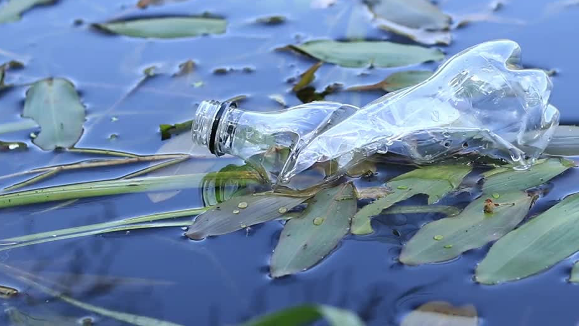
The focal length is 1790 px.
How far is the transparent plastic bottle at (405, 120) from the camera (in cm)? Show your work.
Opposite edges: (291, 153), (553, 134)
Physical size ~ 16.6 cm
Size in pixels = sqrt((553 - 291)**2 + (153 - 134)**2) = 263 px
Distance from the camera = focal length * physical size / size in pixels = 1790 * 16.6 / 263 = 113.0 cm
